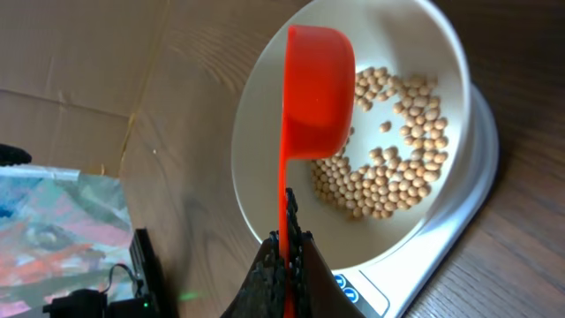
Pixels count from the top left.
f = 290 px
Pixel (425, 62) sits 7 in from the camera.
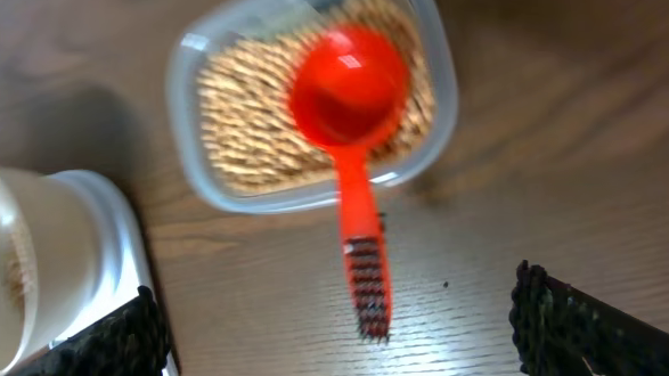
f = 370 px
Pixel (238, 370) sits 12 in from the camera.
